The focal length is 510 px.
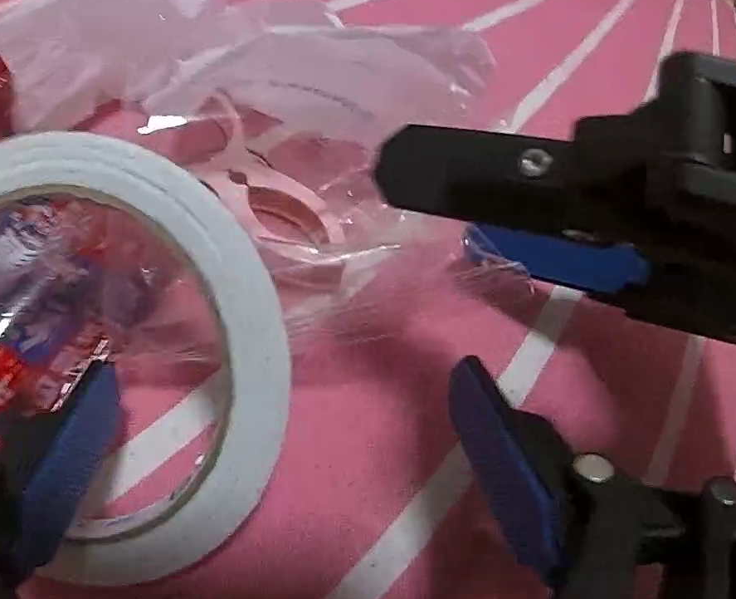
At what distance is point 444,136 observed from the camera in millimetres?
97

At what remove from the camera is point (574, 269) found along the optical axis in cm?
14.5

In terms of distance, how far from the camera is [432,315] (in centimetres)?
16.6

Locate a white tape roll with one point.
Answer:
(81,355)

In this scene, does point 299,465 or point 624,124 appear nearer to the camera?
point 624,124

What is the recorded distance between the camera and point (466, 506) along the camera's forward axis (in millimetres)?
134

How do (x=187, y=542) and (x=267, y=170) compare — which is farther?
(x=267, y=170)

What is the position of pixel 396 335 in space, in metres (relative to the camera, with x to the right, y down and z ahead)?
(0.009, 0.011, 0.159)

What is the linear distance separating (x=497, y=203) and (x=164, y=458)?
101 mm

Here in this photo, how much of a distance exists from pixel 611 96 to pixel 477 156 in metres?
0.276

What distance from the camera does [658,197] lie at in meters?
0.060

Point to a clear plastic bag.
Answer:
(255, 106)

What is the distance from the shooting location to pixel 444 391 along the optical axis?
0.499ft

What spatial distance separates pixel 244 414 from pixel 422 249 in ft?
0.316

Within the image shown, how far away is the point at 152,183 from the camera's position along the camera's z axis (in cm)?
8.9

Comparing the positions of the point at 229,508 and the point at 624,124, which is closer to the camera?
the point at 624,124

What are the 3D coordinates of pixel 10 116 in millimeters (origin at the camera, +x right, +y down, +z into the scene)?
(-125, -62, 138)

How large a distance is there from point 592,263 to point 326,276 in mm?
83

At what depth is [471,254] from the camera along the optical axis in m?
0.167
